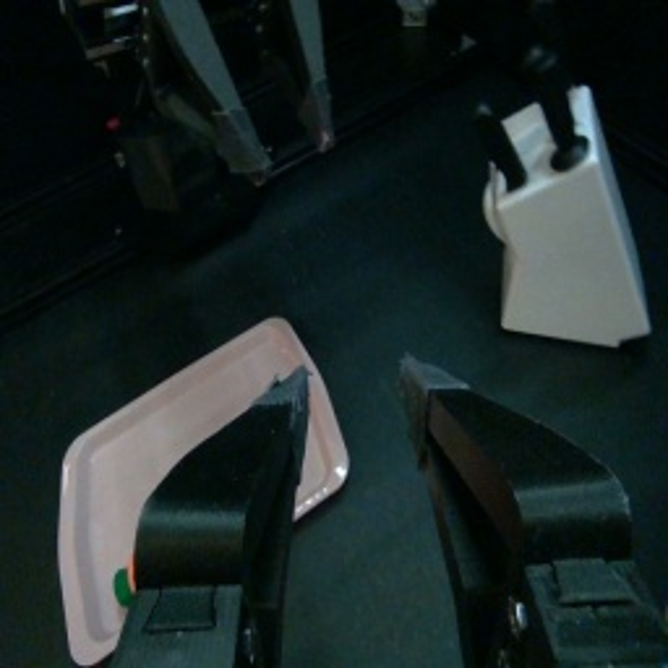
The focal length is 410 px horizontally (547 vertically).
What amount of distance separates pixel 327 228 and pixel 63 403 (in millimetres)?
305

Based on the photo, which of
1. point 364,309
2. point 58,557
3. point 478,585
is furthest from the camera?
point 364,309

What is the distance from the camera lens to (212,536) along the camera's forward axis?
0.231 feet

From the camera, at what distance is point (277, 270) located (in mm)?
457

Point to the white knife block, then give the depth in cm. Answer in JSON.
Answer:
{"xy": [567, 238], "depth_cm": 31.6}

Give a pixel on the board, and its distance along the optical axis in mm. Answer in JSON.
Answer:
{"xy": [136, 460], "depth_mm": 345}

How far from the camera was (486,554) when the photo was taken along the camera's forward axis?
0.344 ft

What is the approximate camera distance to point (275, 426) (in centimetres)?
10.1

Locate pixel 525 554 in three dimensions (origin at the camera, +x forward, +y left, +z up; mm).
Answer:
(72, -33, -29)

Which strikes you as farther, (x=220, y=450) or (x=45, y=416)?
(x=45, y=416)

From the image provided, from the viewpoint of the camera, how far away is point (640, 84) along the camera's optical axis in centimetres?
48.0

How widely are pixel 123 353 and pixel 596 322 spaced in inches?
17.25

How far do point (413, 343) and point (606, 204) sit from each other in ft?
0.559

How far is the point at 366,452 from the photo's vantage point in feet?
1.073

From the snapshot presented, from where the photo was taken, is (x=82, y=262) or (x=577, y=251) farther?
(x=82, y=262)

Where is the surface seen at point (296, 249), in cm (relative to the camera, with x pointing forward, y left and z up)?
(47.3, 4.6, 7.1)

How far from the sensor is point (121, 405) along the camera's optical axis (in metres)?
0.380

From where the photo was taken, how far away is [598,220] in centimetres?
30.2

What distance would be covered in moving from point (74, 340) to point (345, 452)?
0.312 metres
